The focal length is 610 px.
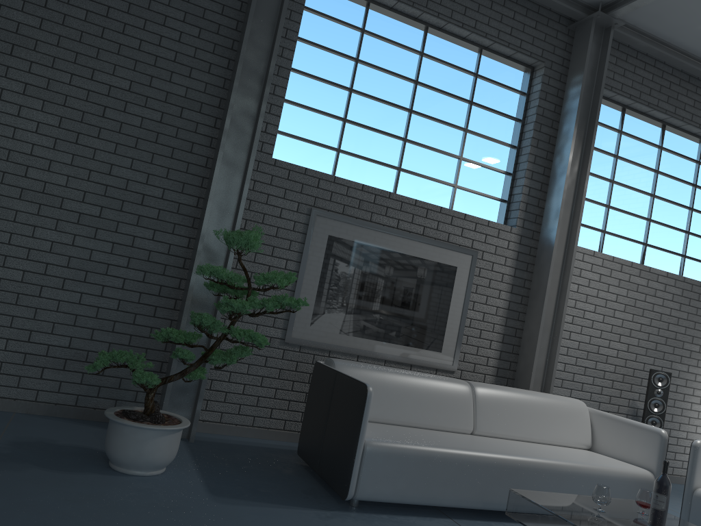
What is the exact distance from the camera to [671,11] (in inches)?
200

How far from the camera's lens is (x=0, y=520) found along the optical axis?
89.0 inches

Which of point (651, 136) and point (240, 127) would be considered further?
point (651, 136)

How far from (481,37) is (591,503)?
373 cm

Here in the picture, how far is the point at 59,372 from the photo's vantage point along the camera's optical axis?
388cm

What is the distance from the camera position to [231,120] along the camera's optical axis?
4079mm

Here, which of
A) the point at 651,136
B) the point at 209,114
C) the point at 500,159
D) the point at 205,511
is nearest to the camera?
the point at 205,511

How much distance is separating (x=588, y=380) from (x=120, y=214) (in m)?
4.21

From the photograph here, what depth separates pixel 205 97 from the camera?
422 cm

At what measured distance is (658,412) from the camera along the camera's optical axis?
17.1 ft

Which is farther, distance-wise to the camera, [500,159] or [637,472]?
[500,159]

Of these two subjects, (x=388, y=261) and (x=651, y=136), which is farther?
(x=651, y=136)

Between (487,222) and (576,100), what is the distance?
1.29m

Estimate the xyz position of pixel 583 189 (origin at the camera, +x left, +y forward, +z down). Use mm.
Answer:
(-1967, 5123, -621)

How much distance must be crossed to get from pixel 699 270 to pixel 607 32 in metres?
2.73

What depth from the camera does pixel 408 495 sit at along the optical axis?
3263 millimetres

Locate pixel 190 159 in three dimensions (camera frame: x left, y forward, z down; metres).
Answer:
(1.10, 4.19, -0.72)

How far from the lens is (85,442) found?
345 centimetres

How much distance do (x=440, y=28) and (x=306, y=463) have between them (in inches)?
143

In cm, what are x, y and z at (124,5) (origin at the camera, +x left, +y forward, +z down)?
(150, 402, -171)

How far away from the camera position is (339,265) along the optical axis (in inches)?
180

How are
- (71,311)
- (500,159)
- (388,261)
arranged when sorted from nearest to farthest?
(71,311) → (388,261) → (500,159)

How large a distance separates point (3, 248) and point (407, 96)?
3191 mm
